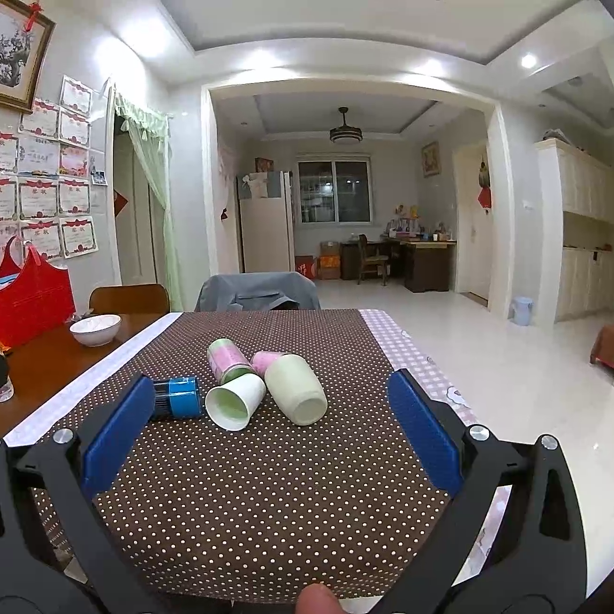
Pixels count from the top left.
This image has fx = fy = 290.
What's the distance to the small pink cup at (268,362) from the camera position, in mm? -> 488 mm
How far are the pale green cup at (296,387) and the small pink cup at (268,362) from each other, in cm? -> 10.2 cm
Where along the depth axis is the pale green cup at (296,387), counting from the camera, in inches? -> 15.6 in
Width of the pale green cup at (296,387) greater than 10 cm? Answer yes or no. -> no
